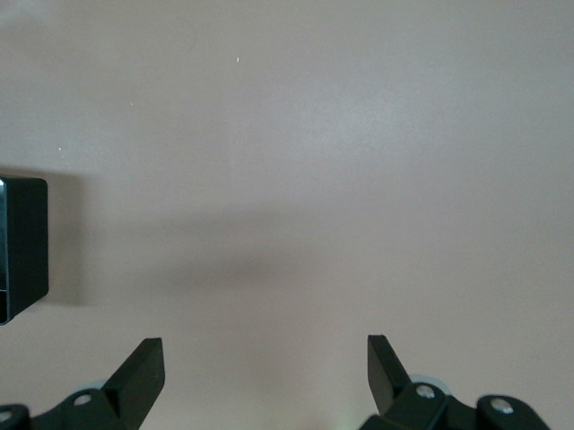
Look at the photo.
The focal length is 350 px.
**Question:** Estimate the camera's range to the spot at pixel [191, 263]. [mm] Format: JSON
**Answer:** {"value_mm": 641}

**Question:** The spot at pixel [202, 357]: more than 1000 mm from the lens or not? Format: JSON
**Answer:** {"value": false}

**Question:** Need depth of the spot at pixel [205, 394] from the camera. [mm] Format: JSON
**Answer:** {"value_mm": 680}

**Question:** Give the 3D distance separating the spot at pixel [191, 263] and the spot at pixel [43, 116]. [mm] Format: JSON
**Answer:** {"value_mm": 369}

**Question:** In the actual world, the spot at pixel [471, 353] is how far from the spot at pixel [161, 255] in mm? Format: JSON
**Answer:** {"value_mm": 608}

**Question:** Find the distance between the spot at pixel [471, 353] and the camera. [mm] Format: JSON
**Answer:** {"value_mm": 648}

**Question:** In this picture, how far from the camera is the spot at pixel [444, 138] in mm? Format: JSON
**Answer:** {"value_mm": 593}

